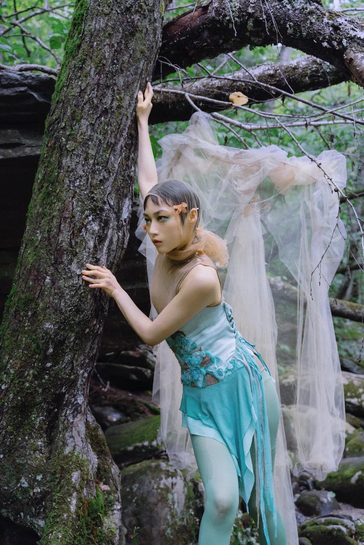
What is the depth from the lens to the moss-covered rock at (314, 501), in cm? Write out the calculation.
Edges: (295, 504), (337, 501)
Actual size parallel to the image plane ~ 37.9 cm
Apparent size = sqrt((337 - 295)**2 + (504 - 501)**2) = 42 px
Focal length ~ 440 px
Depth = focal length * actual size / apparent size = 440 * 37.9 / 42 = 397.0 cm
